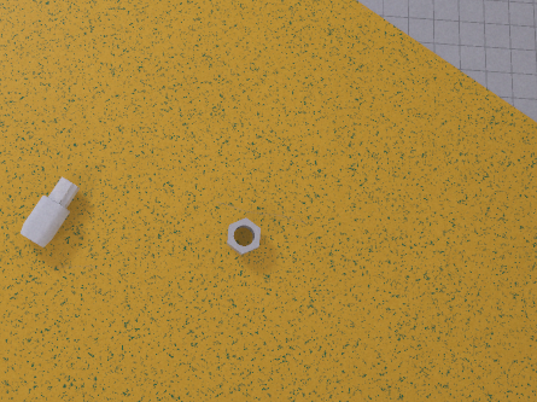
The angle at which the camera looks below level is 78°.
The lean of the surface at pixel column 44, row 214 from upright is 88°.
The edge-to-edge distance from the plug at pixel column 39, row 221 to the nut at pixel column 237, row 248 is 95mm.
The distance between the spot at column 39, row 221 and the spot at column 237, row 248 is 119mm.
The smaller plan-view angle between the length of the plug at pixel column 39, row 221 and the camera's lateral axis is 60°.
